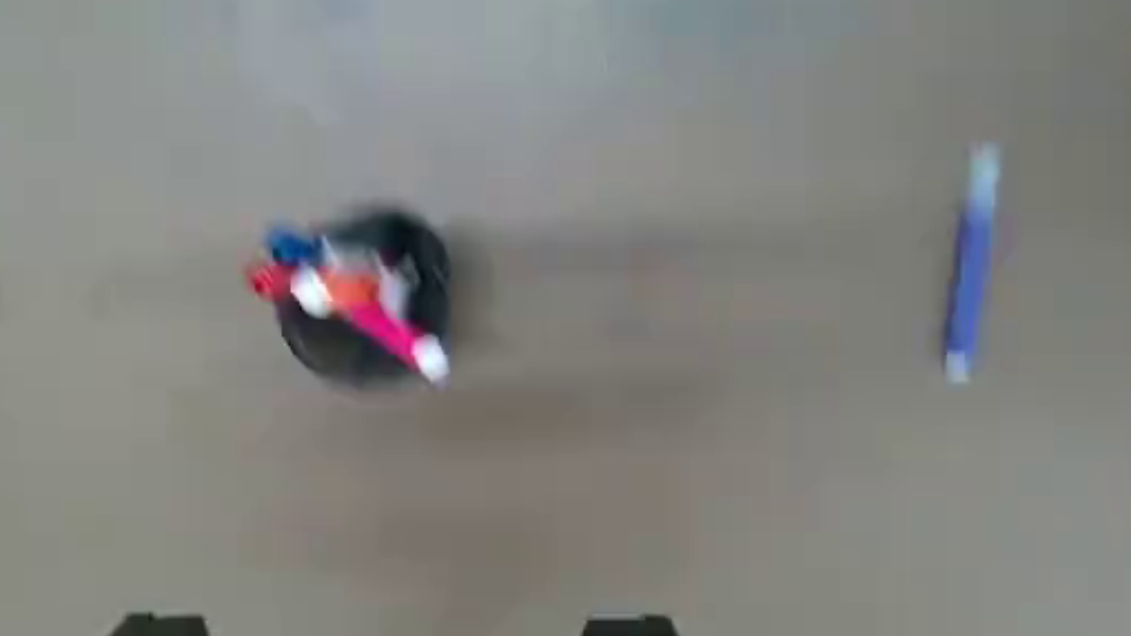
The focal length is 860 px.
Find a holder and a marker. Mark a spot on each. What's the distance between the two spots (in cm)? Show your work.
Holder: pixel (367, 295), depth ≈ 43.6 cm
Marker: pixel (968, 260), depth ≈ 51.9 cm
Difference in the image plane ≈ 35.8 cm
Depth difference = 51.9 - 43.6 = 8.3 cm
Distance = √(difference in the image plane² + depth difference²) = √(35.8² + 8.3²) = 36.7 cm
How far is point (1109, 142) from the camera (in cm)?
49.7
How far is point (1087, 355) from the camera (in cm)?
53.5
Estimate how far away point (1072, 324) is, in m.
0.53
